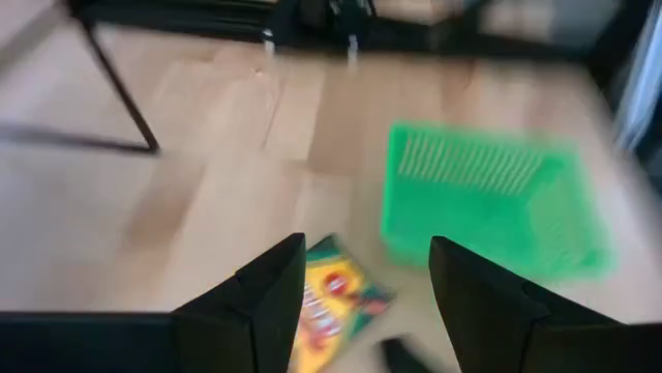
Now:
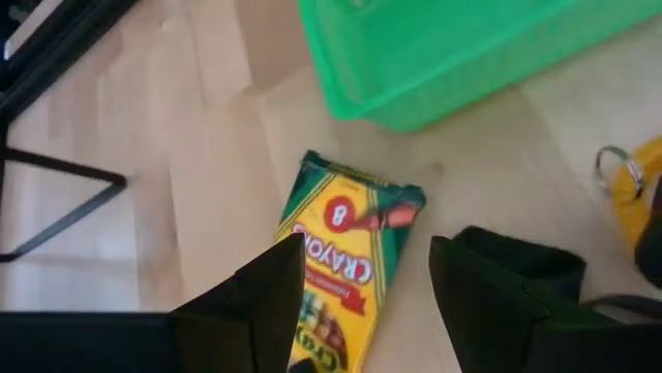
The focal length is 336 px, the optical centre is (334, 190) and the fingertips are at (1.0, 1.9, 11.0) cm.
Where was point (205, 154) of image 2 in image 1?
[243, 181]
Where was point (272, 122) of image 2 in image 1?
[308, 195]
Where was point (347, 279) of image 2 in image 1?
[318, 327]
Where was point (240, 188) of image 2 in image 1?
[259, 223]
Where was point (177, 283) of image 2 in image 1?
[162, 259]
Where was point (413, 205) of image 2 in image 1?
[384, 304]
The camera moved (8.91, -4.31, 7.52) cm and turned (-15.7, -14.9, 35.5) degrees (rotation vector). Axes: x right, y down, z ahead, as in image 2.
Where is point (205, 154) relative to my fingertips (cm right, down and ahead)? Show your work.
In image 1: (243, 181)
Lens distortion: small
Corrected for the turn = (243, 181) rotated by (15.7, 14.9, -35.5) degrees = (310, 122)
Parallax in x = 310 - 205 = 105 px
Pixels from centre = 310 - 334 = -24 px
Depth = (focal length * move right - pixels from centre * move ahead) / parallax = (336 * 8.91 - (-24) * 7.52) / 105 = (2993.76 - (-180.48)) / 105 = 3174.24 / 105 = 30.2 cm
Right of the camera = (x - centre x) * depth / focal length = (205 - 334) * 30.2 / 336 = -11.6 cm
Down from the camera = (y - centre y) * depth / focal length = (154 - 190) * 30.2 / 336 = -3.2 cm
Offset = (right, down, depth) - fingertips = (-11.6, -3.2, 30.2) - (1.0, 1.9, 11.0) = (-12.6, -5.1, 19.2) cm
Would the fingertips close on that exact spot? no
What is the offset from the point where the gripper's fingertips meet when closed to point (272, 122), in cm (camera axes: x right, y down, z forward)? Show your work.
In image 1: (308, 195)
Lens distortion: small
Corrected for the turn = (308, 195) rotated by (15.7, 14.9, -35.5) degrees = (371, 94)
Parallax in x = 371 - 272 = 99 px
Pixels from centre = 371 - 334 = 37 px
Depth = (focal length * move right - pixels from centre * move ahead) / parallax = (336 * 8.91 - 37 * 7.52) / 99 = (2993.76 - 278.24) / 99 = 2715.52 / 99 = 27.4 cm
Right of the camera = (x - centre x) * depth / focal length = (272 - 334) * 27.4 / 336 = -5.1 cm
Down from the camera = (y - centre y) * depth / focal length = (122 - 190) * 27.4 / 336 = -5.5 cm
Offset = (right, down, depth) - fingertips = (-5.1, -5.5, 27.4) - (1.0, 1.9, 11.0) = (-6.1, -7.4, 16.4) cm
Would the fingertips close on that exact spot? no
